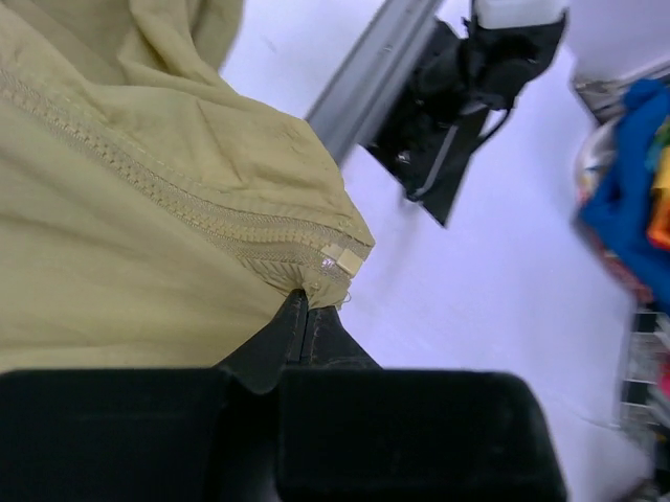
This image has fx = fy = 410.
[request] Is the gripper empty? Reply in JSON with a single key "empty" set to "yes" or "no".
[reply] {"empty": "no"}
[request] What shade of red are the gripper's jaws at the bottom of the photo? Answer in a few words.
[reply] They're black, not red
[request] The zipper at 168,192 and the surface at 425,278: distance, in centimetres? Number only.
[reply] 26.1
[request] Which is at a greater distance from the camera, the zipper at 168,192 or the surface at 220,28?
[reply] surface at 220,28
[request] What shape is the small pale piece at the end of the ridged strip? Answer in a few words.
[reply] Roughly square
